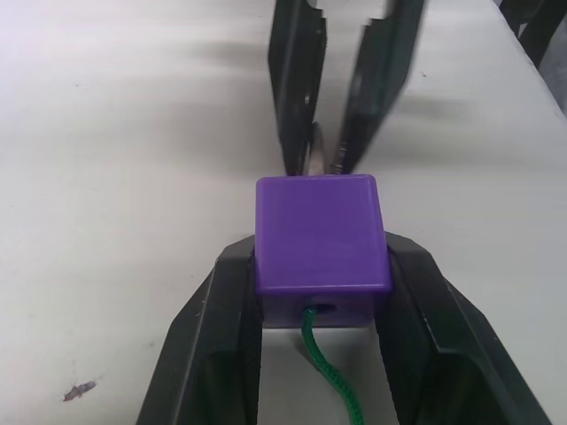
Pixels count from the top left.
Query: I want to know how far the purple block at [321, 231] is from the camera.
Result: About 0.078 m from the camera.
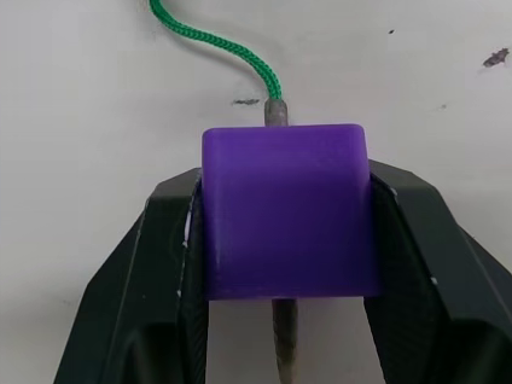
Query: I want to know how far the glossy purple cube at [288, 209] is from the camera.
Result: About 0.078 m from the camera.
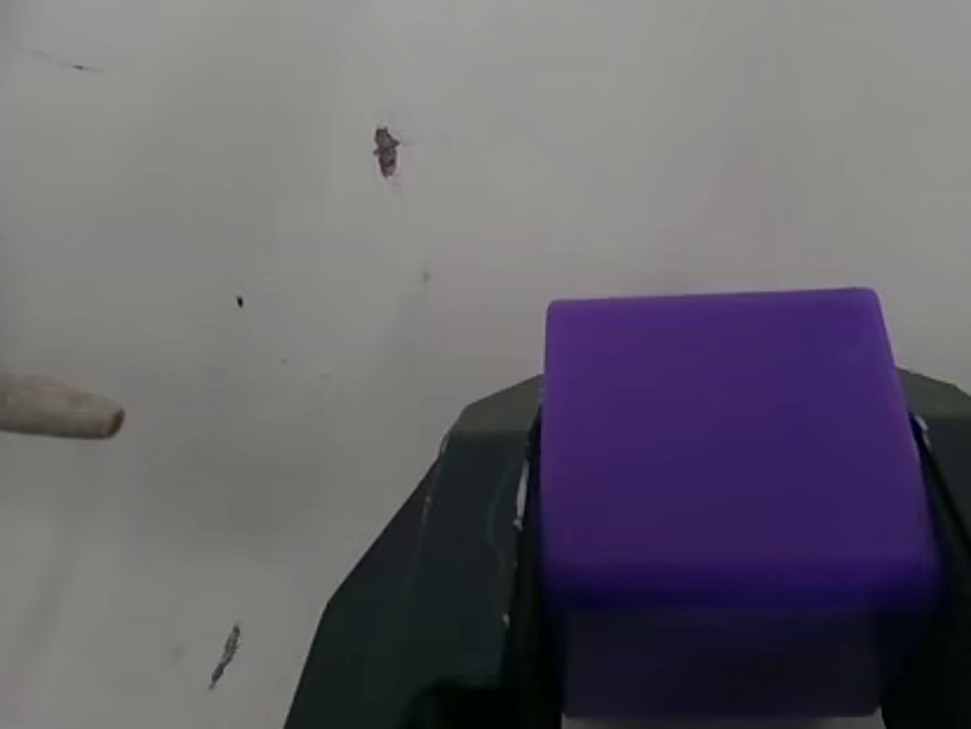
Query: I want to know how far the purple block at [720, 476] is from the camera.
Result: About 0.069 m from the camera.
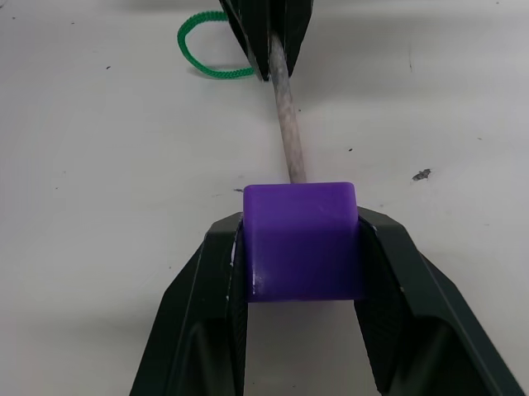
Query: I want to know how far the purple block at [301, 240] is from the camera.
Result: About 0.078 m from the camera.
